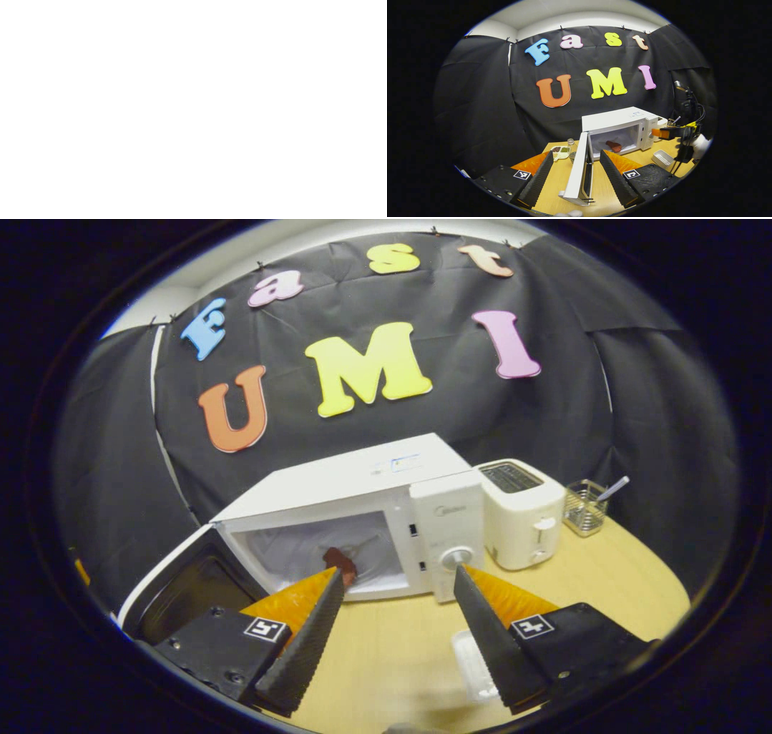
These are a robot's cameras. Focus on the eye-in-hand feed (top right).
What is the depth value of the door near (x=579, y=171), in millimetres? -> 175 mm.
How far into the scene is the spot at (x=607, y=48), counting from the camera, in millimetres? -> 739 mm.
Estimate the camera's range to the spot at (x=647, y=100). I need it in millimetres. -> 781 mm.
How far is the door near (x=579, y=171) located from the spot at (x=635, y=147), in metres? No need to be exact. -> 0.42 m.
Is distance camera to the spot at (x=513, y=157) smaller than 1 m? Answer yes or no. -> Yes.
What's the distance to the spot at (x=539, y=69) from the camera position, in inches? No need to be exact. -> 29 in.
